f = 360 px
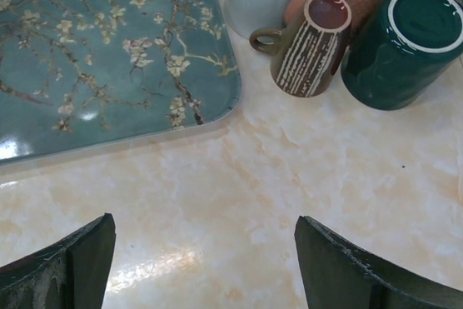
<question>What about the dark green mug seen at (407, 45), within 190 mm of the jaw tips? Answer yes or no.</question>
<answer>No.</answer>
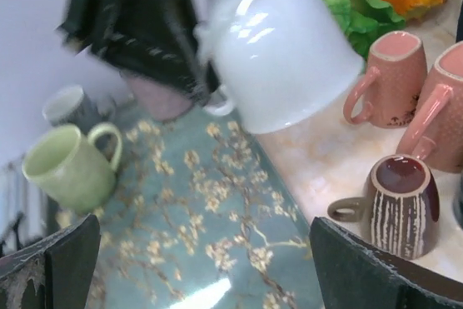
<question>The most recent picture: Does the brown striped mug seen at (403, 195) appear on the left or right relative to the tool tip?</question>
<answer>right</answer>
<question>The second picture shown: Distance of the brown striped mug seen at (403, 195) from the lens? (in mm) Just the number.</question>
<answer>265</answer>
